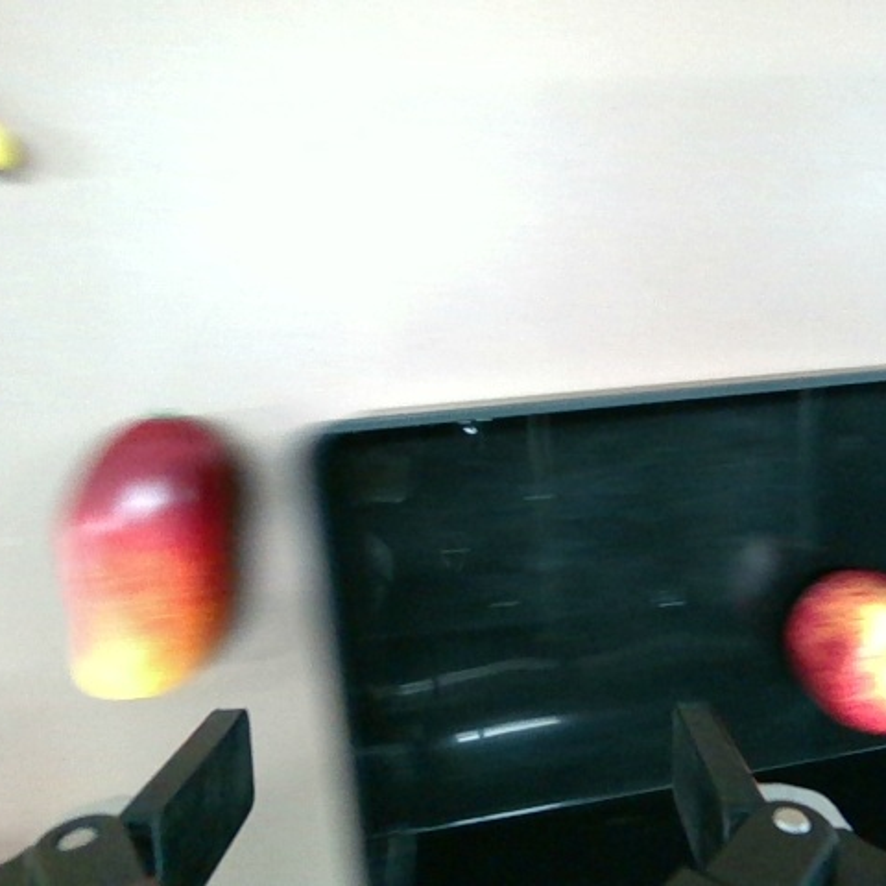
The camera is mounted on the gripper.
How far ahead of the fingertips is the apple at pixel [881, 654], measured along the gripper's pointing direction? Moving straight along its axis, the tool tip reaches the level of the apple at pixel [881, 654] after 6.3 inches.
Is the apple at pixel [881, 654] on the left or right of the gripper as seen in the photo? The apple at pixel [881, 654] is positioned to the gripper's right.
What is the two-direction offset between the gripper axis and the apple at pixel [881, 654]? The alignment correction needed for the apple at pixel [881, 654] in the gripper's frame is 7.1 inches to the right and 1.8 inches down.
